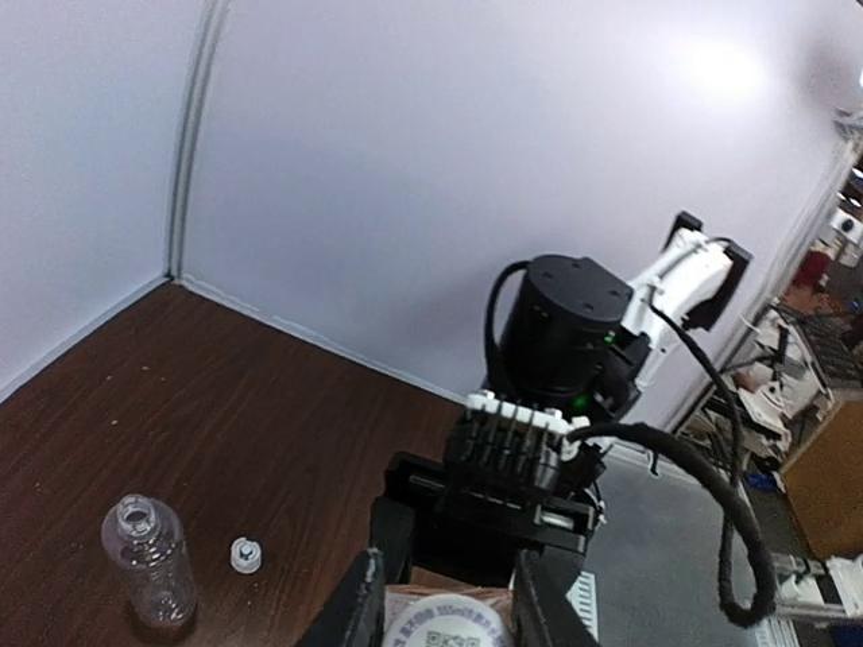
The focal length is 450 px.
Rotating the image by a full turn, which half holds the white cap seen at (244,549), right or left?
=> left
If the bottle cap seen at (448,619) and the white cap seen at (244,549) exchange spots in this image, where does the bottle cap seen at (448,619) sit relative to the white cap seen at (244,549), right or left?
=> left
By the rule that equal-sized things look smaller with distance, which of two equal-sized objects at these positions would seem smallest, the white cap seen at (244,549) or the bottle cap seen at (448,619)?
=> the white cap
